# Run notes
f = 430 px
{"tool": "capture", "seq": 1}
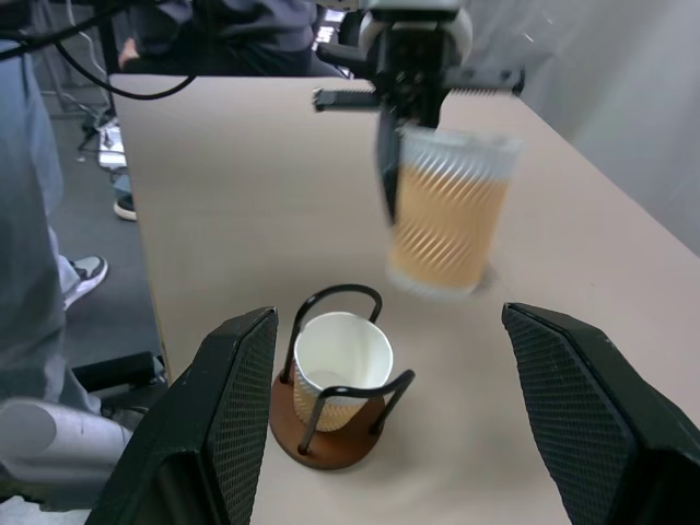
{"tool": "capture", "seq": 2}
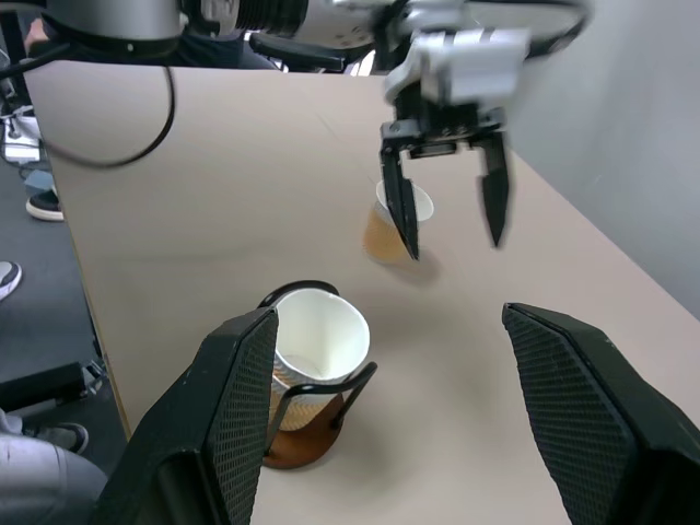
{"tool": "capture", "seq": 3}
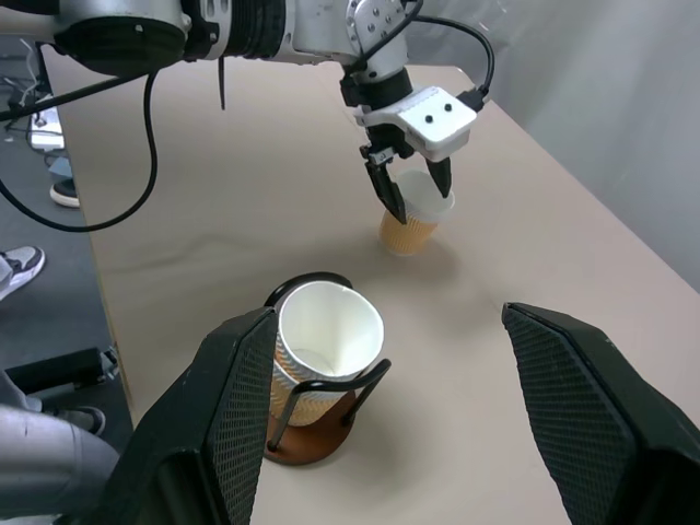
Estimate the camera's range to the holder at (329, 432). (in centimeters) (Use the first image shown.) Close to 34.4 cm.
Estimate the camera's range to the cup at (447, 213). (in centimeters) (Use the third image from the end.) Estimated at 23.9 cm.
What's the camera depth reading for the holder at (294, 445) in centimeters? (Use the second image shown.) I'd estimate 33.3 cm.
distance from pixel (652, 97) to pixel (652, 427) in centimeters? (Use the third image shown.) They're about 92.0 cm apart.
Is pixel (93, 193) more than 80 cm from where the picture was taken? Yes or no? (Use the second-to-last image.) No.
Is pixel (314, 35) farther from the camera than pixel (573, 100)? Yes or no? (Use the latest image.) No.
